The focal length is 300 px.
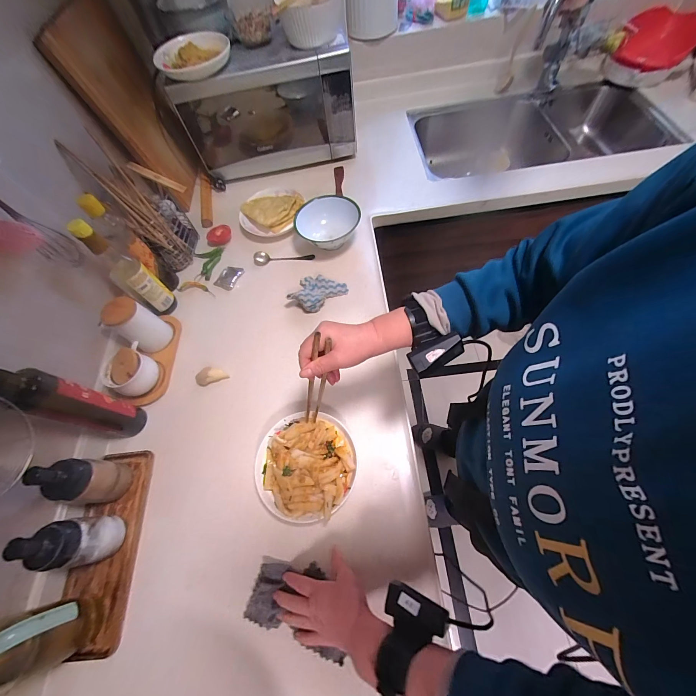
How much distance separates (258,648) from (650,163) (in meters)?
1.430

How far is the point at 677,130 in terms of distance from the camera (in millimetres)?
956

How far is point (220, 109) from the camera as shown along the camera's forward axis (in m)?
1.036

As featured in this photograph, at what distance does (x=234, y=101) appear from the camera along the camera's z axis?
39.23 inches

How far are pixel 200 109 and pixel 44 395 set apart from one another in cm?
109.3

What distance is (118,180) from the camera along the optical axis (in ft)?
2.182

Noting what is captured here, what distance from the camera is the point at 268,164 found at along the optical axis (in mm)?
901

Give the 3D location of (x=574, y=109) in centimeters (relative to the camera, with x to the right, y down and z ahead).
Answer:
(84.2, -88.4, 110.8)

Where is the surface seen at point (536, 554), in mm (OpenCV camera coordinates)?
(139, 152, 220)

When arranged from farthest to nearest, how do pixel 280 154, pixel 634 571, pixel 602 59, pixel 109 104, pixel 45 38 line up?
pixel 602 59 > pixel 280 154 > pixel 109 104 > pixel 45 38 > pixel 634 571

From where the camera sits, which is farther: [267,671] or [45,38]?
[45,38]

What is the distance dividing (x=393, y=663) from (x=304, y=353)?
34.9 centimetres

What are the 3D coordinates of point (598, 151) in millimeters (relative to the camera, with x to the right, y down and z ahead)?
(1013, -794, 1209)

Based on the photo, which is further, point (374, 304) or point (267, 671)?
point (374, 304)

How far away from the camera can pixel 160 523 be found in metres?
0.517

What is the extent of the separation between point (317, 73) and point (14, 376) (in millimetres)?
858

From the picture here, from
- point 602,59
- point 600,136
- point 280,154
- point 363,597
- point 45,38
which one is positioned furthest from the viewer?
point 600,136

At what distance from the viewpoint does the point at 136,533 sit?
1.681 ft

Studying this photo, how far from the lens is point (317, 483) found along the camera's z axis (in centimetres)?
48.8

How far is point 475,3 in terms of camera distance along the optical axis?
0.950m

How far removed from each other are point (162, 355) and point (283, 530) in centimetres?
44.6

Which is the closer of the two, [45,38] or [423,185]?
[45,38]

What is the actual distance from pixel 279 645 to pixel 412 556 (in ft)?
0.748
